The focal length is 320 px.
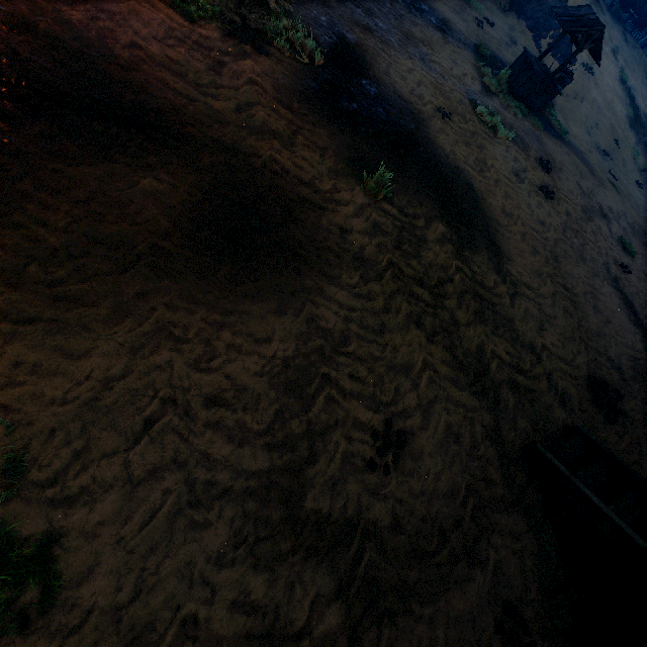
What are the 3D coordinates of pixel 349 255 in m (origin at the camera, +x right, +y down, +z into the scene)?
(0.32, -0.85, 4.01)

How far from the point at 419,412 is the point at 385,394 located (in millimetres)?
466

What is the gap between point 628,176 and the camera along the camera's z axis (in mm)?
14820

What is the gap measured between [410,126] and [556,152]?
718 cm

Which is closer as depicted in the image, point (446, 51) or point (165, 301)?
point (165, 301)

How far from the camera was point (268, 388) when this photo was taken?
9.45 ft

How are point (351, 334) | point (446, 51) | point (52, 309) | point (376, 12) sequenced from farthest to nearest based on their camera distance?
point (446, 51) > point (376, 12) > point (351, 334) > point (52, 309)

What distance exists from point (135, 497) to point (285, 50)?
20.5 ft

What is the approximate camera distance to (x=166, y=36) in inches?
161

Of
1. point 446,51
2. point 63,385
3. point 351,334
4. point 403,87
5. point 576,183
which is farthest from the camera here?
point 576,183

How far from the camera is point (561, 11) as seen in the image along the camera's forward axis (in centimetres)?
967

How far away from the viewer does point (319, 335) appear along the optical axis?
336 centimetres

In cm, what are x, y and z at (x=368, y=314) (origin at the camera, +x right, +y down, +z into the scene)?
(52, -10, 377)

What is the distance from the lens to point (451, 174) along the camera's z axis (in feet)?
20.3

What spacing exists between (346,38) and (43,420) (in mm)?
7802

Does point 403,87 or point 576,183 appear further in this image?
point 576,183

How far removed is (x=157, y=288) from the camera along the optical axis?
2791mm

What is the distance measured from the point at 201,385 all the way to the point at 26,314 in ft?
4.25

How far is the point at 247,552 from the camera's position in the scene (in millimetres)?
2305

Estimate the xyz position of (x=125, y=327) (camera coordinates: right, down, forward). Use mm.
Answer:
(-1561, 28, 2555)

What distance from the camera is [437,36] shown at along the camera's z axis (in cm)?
936

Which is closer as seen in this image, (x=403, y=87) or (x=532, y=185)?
(x=403, y=87)

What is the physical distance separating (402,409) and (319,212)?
255cm
